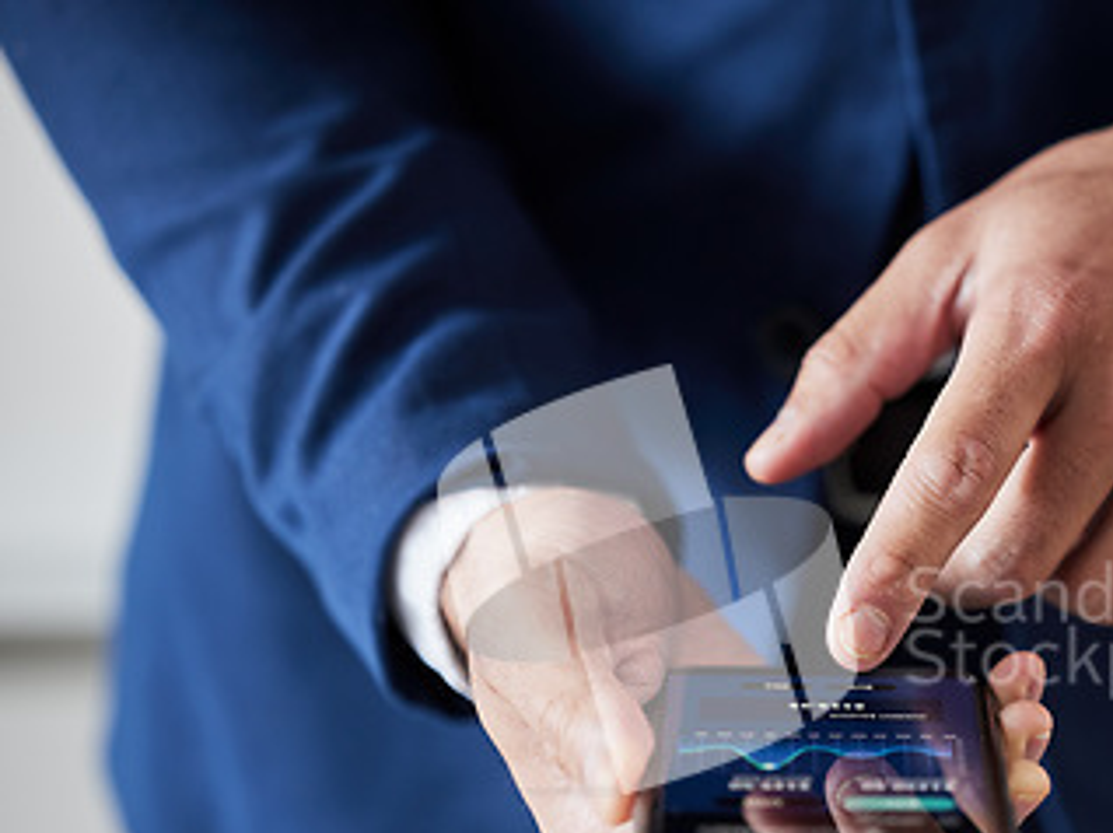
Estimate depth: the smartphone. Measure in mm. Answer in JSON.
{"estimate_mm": 431}

